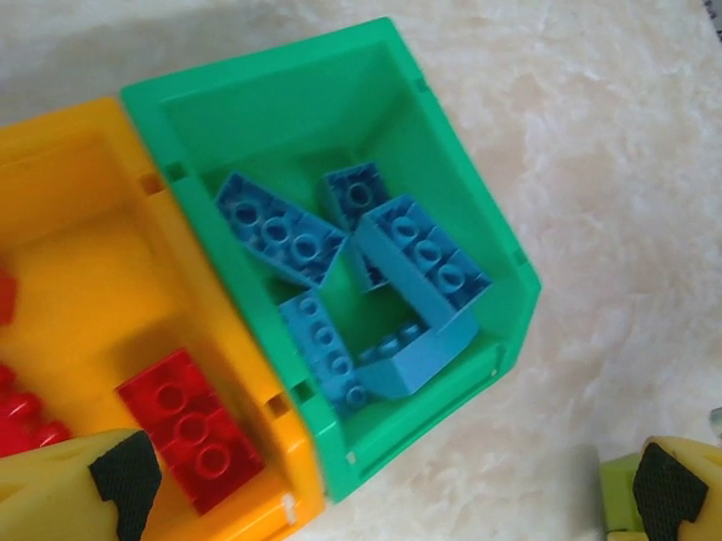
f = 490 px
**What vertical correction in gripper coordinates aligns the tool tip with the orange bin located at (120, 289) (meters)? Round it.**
down 0.03 m

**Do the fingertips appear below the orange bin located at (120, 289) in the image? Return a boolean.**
true

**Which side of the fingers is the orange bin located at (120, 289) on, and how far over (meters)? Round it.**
left 0.13 m

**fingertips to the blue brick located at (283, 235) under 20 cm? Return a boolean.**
true

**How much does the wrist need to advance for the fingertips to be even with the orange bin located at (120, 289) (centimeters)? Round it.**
13 cm

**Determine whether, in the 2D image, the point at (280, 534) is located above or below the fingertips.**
below

